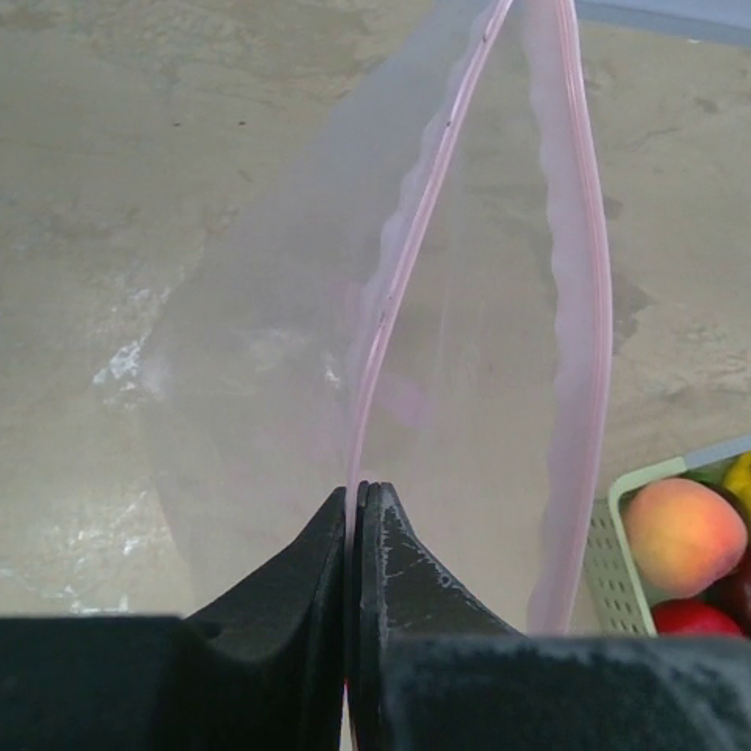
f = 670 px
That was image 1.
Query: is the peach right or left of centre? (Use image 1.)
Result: Right
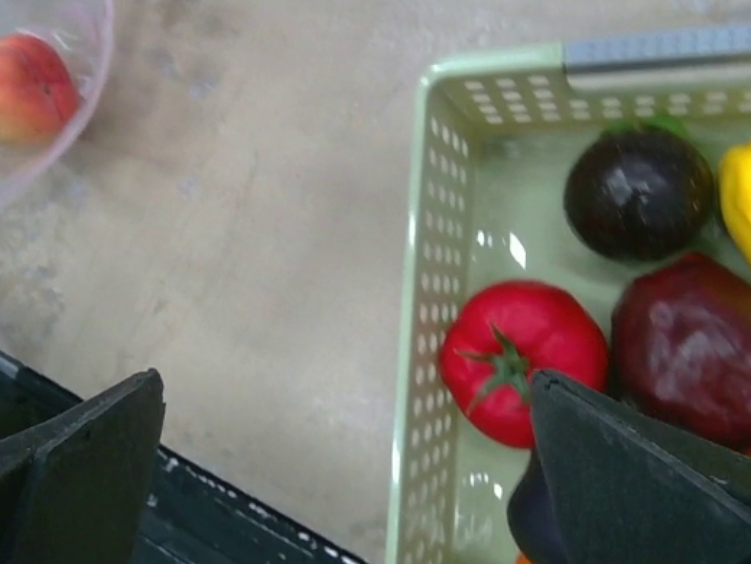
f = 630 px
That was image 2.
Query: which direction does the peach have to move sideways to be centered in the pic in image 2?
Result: Right
